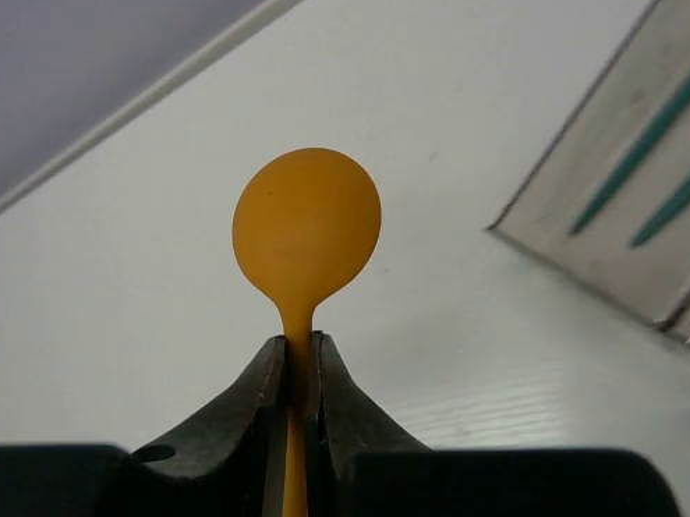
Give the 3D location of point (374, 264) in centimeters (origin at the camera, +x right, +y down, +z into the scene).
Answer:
(1.8, 0.4, 34.4)

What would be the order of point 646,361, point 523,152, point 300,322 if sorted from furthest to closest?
point 523,152 > point 646,361 > point 300,322

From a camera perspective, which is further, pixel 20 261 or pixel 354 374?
pixel 20 261

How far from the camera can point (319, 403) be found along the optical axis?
3.77 inches

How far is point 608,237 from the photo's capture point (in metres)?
0.273

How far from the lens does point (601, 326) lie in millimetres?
265

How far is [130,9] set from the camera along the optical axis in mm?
479

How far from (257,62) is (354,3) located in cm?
9.7

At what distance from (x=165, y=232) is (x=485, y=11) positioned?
300mm

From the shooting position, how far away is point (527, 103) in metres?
0.316

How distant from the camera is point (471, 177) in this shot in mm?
323

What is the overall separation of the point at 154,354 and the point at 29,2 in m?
0.315

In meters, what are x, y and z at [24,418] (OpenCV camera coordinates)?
(-0.316, 0.158, 0.520)

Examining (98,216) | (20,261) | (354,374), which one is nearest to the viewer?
(354,374)

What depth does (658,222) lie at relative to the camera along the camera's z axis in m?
0.261

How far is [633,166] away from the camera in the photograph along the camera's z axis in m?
0.274

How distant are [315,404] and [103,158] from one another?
54.1 centimetres

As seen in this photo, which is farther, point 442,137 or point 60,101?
point 60,101

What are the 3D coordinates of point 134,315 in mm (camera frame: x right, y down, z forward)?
(-181, 49, 463)

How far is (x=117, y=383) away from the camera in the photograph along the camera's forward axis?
453mm

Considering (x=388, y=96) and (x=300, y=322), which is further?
(x=388, y=96)

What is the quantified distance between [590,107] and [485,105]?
5.9cm

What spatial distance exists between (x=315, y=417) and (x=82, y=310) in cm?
48.7
